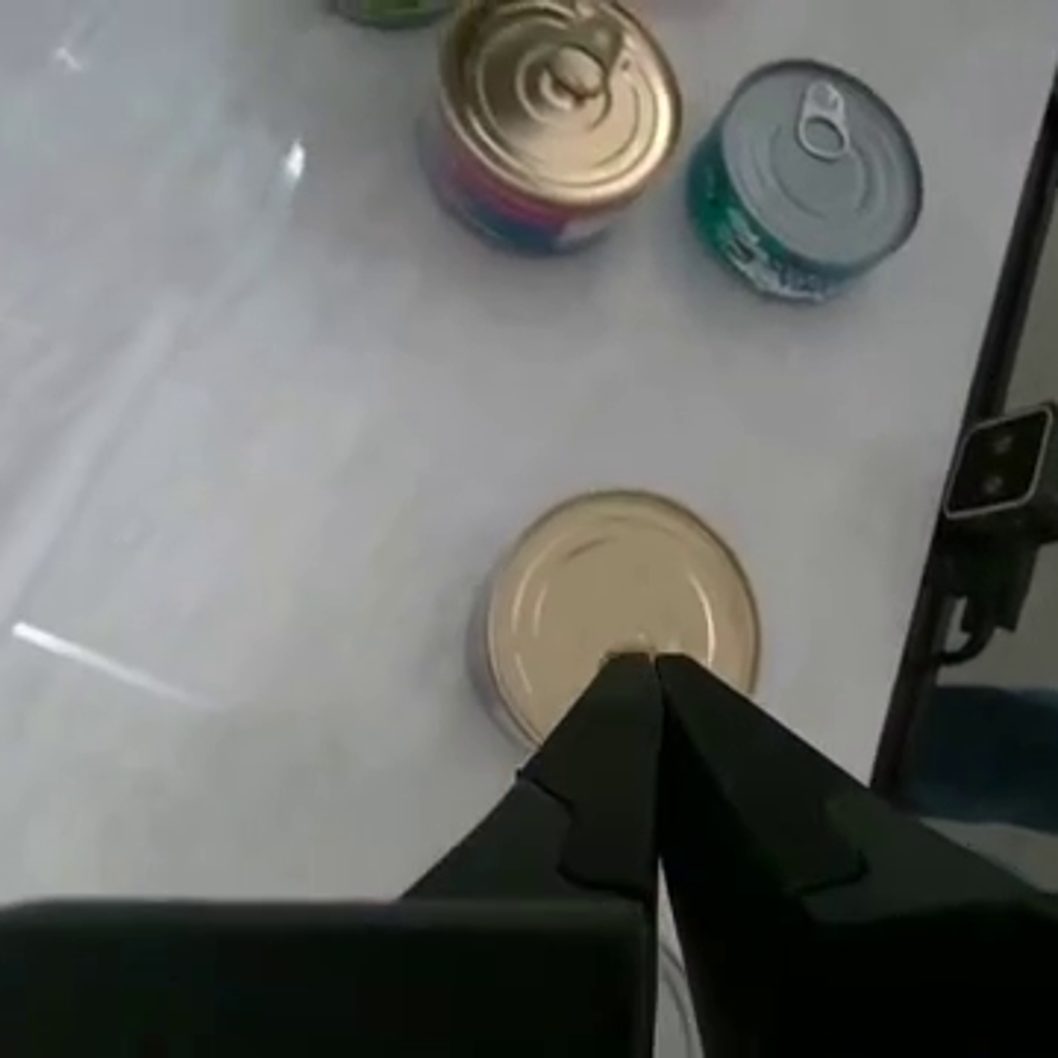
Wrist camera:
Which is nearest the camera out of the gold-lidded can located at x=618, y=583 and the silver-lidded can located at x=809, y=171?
the gold-lidded can

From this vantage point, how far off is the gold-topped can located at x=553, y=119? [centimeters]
31.6 cm

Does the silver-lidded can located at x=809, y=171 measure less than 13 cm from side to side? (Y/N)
Y

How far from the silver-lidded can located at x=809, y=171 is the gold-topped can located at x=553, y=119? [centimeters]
10.5 cm

